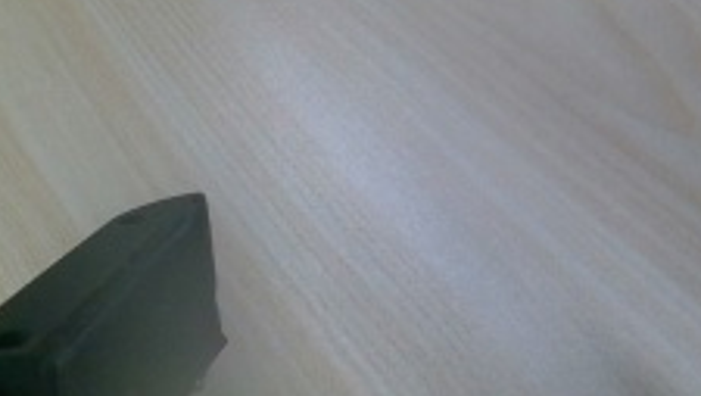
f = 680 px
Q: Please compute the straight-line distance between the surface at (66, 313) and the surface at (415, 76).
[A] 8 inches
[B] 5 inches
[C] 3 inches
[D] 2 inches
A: [B] 5 inches
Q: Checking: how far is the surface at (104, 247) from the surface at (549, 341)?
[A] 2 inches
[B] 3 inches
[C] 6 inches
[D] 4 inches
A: [D] 4 inches
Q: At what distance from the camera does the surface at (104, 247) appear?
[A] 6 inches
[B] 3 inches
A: [B] 3 inches
